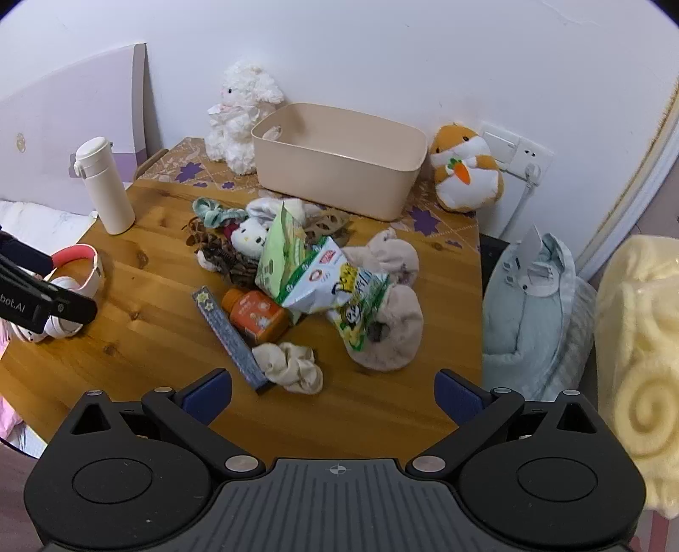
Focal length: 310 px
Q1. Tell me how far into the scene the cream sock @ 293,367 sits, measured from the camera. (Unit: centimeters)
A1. 33.2 centimeters

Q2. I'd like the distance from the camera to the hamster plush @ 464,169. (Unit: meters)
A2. 0.514 meters

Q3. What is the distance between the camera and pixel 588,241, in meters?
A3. 0.633 meters

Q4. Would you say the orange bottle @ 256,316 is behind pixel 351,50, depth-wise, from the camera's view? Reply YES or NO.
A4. NO

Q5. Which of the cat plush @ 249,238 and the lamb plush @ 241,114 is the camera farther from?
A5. the lamb plush

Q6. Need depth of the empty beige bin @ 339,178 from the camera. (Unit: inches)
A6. 19.1 inches

